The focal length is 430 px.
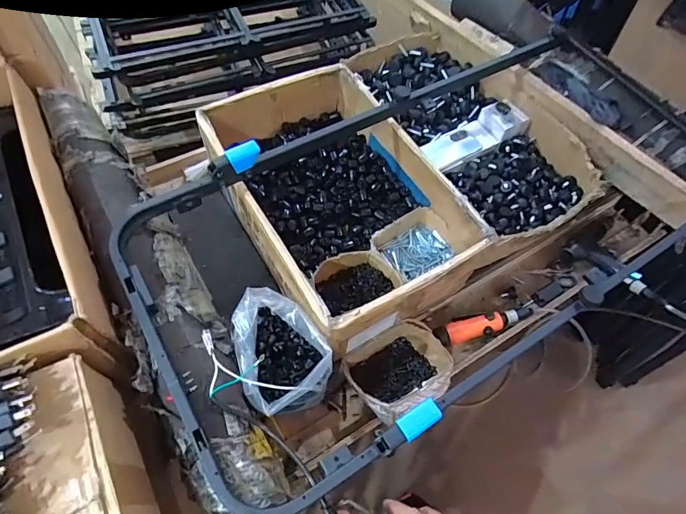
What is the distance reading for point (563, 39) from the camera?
96.4 cm

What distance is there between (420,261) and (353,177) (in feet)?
0.770

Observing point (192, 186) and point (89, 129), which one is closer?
point (192, 186)

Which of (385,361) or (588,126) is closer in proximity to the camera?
(385,361)

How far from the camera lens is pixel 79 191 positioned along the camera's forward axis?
2.371 feet

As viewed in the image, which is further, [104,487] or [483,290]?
[483,290]

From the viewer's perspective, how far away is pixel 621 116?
0.956 m

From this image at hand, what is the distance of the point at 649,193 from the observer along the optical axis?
0.920 m

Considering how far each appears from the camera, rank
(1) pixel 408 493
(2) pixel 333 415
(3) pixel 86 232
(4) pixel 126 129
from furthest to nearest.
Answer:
(4) pixel 126 129 > (1) pixel 408 493 > (2) pixel 333 415 > (3) pixel 86 232

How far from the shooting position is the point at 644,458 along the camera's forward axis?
1.472 m

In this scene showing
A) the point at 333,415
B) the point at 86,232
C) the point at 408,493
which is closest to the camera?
the point at 86,232

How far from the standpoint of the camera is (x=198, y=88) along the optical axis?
1694 mm

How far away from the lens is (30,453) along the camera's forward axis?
489 mm

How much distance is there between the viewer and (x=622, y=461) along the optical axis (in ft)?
4.821

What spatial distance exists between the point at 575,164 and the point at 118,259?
911mm

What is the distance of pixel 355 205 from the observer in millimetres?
931

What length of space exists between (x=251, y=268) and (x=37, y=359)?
421mm

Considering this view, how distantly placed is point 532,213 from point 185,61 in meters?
1.374

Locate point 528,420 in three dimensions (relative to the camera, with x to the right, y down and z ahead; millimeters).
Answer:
(583, 513, 1364)

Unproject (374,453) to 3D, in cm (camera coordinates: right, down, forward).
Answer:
(3.8, 23.4, 51.7)

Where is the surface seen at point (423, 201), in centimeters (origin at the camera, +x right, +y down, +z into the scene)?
(16.7, -11.4, 89.5)

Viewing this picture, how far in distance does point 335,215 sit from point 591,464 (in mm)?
1220

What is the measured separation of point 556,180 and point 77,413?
0.975 meters
